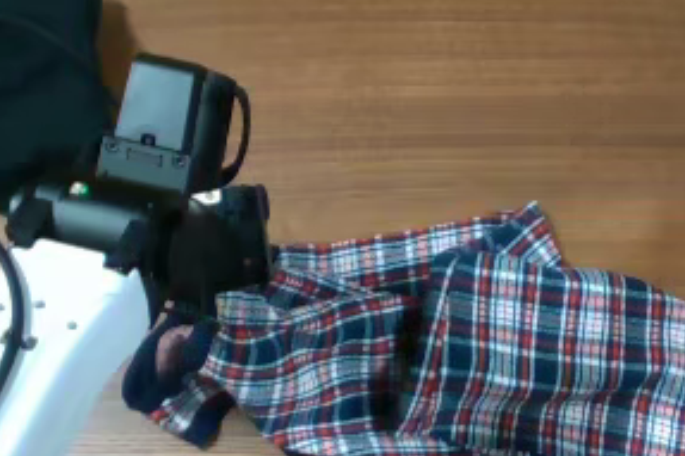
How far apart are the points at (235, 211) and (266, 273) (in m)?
0.045
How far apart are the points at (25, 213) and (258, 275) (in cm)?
20.8
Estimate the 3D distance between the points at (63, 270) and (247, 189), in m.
0.222
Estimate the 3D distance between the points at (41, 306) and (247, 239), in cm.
23.3
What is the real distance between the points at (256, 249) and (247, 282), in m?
0.023
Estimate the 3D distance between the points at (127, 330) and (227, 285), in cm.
19.0
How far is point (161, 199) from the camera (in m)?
0.535
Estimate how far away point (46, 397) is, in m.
0.472
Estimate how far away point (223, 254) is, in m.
0.691
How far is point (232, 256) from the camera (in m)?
0.712
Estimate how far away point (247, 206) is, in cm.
71.0
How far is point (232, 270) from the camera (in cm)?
71.3
